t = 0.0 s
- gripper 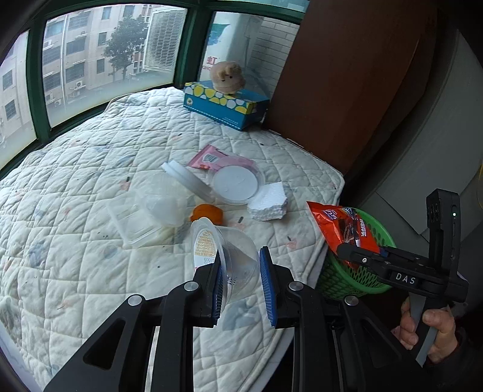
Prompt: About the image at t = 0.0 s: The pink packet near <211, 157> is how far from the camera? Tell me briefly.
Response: Somewhere near 35.3 cm.

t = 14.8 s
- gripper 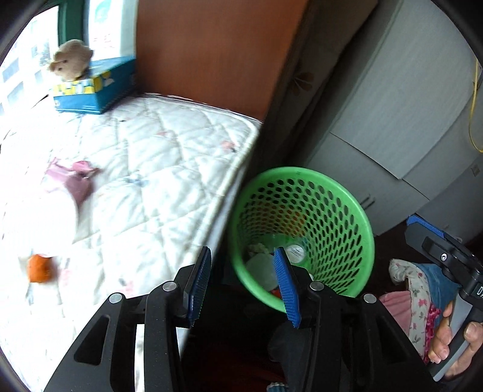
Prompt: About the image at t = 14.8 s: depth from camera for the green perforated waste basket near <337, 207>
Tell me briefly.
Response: 36.0 cm.

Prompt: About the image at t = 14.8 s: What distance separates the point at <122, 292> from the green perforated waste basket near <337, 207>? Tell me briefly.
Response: They're about 40.0 cm apart.

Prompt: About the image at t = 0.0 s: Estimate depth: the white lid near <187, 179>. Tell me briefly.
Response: Looks like 22.8 cm.

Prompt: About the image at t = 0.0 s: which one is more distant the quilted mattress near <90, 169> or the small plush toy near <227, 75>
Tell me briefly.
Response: The more distant is the small plush toy.

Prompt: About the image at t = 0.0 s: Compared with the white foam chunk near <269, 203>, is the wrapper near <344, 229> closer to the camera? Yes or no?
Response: Yes

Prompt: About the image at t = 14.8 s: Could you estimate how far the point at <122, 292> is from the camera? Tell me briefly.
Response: 14.5 cm.

